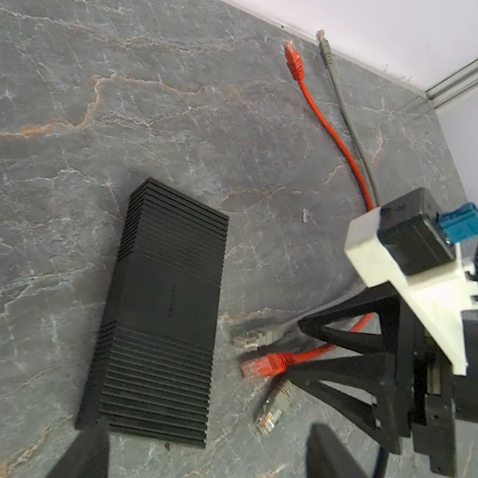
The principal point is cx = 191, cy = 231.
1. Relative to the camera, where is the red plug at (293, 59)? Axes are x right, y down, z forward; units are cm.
9.7, -16.3, 39.9
